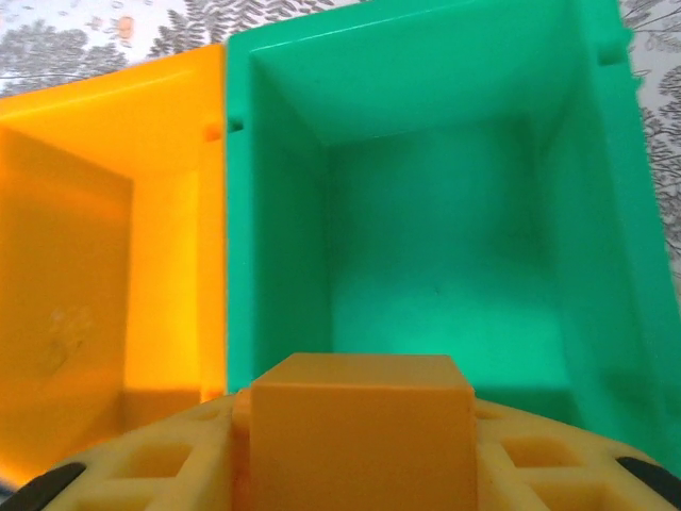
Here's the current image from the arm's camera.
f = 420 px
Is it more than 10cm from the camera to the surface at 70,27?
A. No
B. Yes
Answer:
B
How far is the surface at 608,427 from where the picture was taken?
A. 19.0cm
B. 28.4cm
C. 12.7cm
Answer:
C
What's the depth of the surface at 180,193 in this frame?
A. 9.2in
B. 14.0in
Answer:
A
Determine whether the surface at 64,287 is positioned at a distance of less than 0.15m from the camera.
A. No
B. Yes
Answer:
A
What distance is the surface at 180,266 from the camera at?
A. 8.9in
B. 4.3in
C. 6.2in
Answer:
A
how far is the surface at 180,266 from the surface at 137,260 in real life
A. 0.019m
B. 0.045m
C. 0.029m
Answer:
C
